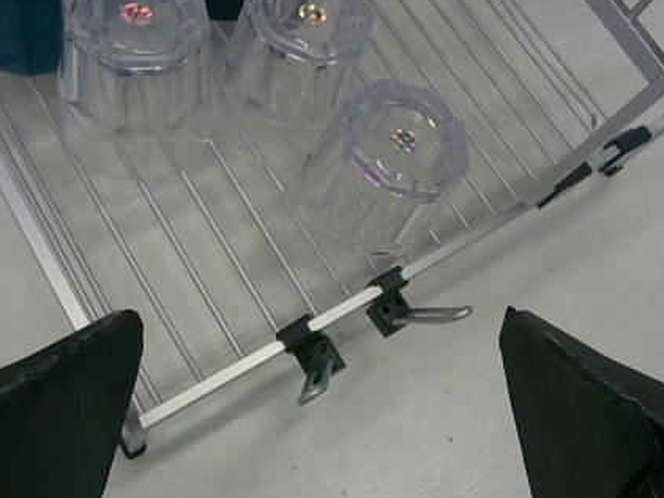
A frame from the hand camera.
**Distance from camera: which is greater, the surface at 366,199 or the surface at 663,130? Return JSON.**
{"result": "surface at 663,130"}

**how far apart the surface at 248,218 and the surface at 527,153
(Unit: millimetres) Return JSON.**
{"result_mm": 233}

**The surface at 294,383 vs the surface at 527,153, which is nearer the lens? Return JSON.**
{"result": "surface at 294,383"}

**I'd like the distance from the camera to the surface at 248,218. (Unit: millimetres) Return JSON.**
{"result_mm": 401}

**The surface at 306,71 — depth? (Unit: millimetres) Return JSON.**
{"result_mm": 303}

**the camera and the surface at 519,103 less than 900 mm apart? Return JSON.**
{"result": true}

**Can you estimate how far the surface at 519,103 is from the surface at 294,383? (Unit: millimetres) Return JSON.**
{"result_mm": 299}

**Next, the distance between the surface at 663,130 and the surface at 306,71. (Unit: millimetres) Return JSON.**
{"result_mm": 273}

